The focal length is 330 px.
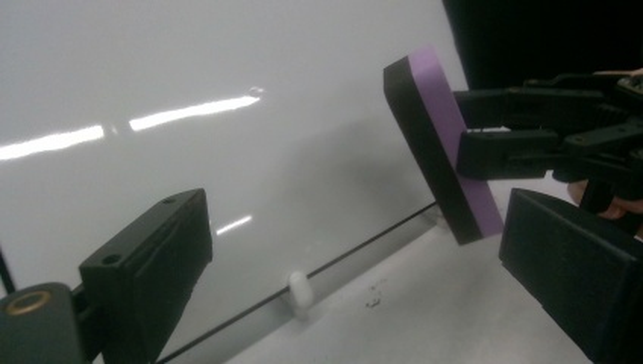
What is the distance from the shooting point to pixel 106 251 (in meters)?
0.061

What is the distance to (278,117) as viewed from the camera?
0.718 ft

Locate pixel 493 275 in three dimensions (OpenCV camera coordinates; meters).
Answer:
(0.143, 0.078, 0.269)

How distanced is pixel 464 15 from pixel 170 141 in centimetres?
34.6

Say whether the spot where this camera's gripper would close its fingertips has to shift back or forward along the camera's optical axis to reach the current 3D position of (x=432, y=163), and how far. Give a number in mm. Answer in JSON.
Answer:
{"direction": "forward", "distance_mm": 50}

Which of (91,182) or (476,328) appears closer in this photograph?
(91,182)

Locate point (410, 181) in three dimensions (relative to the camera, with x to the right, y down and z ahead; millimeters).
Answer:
(77, 0, 281)

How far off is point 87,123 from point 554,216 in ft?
0.624

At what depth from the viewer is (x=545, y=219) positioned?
0.253 feet

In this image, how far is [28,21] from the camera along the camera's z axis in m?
0.151

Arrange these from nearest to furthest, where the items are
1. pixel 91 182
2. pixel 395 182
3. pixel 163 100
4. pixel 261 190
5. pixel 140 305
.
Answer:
1. pixel 140 305
2. pixel 91 182
3. pixel 163 100
4. pixel 261 190
5. pixel 395 182

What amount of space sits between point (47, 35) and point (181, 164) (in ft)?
0.275

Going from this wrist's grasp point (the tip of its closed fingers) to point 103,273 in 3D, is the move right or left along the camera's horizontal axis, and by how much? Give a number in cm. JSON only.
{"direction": "left", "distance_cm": 4.8}

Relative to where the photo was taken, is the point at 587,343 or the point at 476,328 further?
the point at 476,328

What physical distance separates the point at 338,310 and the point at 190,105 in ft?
0.534

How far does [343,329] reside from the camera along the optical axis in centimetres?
21.4

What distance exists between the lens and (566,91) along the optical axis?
188 millimetres

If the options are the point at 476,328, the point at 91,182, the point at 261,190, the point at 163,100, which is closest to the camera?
the point at 91,182

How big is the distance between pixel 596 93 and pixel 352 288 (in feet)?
0.627

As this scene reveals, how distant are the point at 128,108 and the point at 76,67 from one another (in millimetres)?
28

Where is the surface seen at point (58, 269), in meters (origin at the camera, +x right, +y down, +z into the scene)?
(-0.116, 0.039, 0.145)

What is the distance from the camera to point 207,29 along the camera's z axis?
0.653 feet

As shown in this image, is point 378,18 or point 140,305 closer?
point 140,305

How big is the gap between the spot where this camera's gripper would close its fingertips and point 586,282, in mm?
65

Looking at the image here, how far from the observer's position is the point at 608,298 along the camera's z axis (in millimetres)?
62

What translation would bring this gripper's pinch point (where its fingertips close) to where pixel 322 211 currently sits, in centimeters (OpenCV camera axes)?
(-0.9, 1.4, 11.4)

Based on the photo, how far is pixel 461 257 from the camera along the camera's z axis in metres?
0.282
